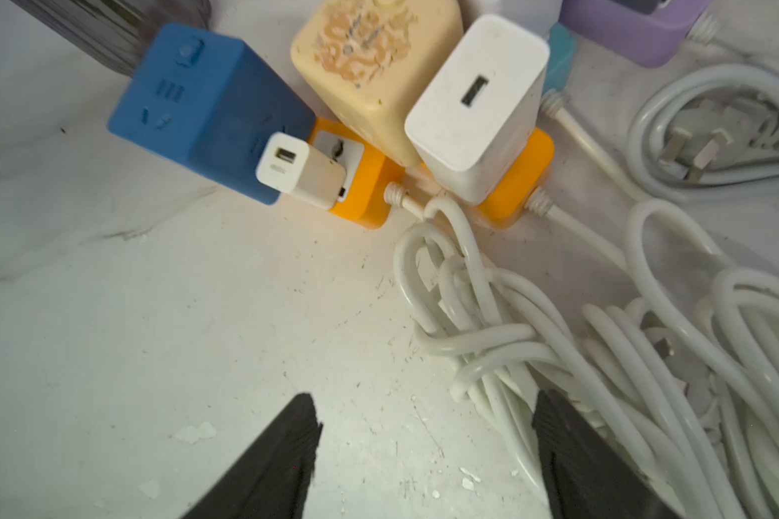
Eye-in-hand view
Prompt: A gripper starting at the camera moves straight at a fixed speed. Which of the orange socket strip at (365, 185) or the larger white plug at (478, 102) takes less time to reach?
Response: the larger white plug

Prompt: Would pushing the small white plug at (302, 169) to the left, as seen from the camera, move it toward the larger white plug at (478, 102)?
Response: no

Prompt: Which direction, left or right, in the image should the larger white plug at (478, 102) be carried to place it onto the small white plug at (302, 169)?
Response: left

